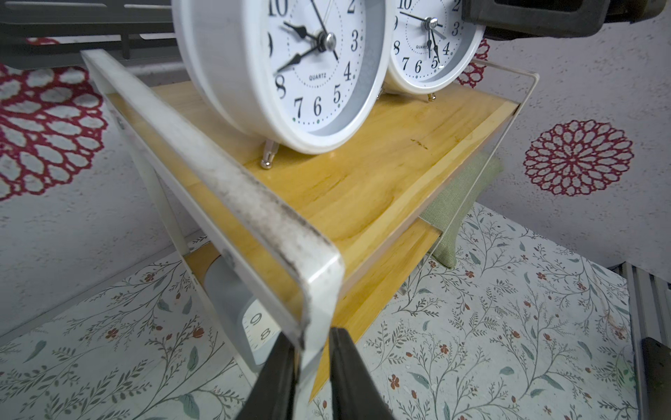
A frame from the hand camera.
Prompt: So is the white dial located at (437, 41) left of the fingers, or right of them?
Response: right

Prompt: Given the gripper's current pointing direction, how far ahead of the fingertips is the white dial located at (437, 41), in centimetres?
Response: 15.2

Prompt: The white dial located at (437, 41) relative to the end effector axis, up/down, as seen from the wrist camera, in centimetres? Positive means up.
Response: 11.3

